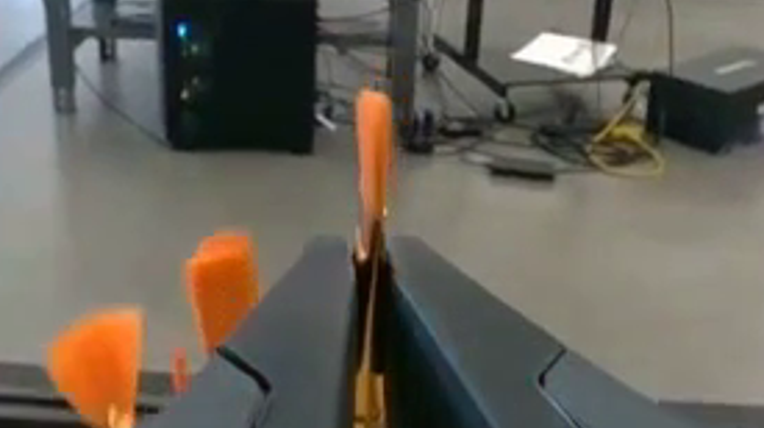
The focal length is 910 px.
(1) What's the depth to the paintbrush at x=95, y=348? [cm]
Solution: 15.9
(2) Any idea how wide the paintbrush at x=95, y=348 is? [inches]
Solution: 0.6
